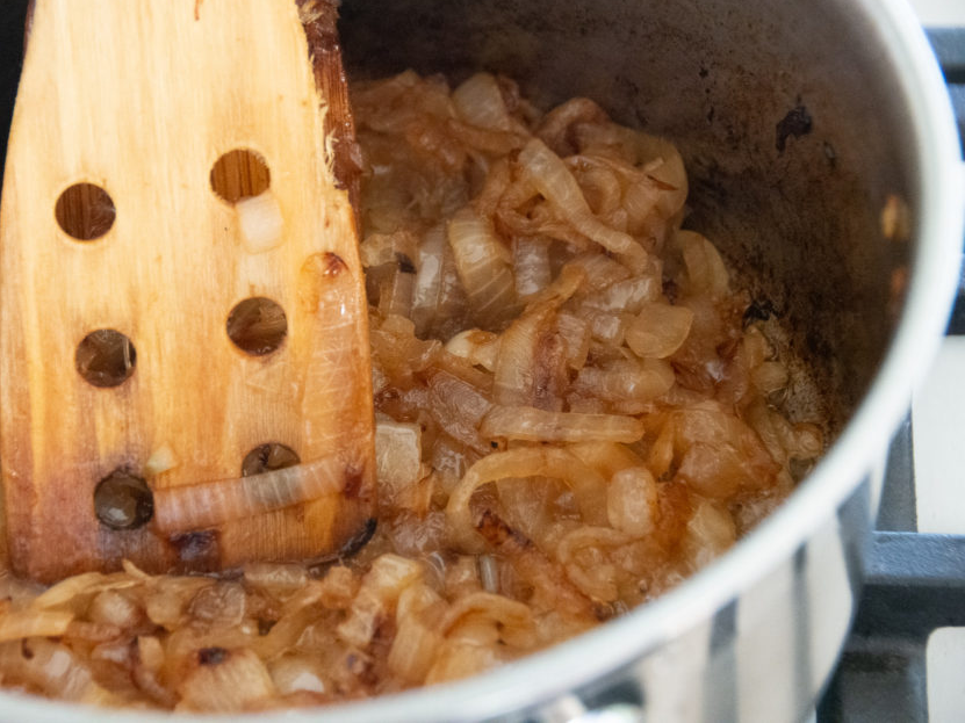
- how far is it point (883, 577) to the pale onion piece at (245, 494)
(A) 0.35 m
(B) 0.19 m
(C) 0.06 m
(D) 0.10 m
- (D)
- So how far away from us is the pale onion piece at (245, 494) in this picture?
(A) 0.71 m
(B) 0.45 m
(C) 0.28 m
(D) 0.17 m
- (C)
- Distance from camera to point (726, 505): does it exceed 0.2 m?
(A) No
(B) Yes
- (B)
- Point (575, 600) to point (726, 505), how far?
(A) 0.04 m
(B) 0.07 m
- (A)
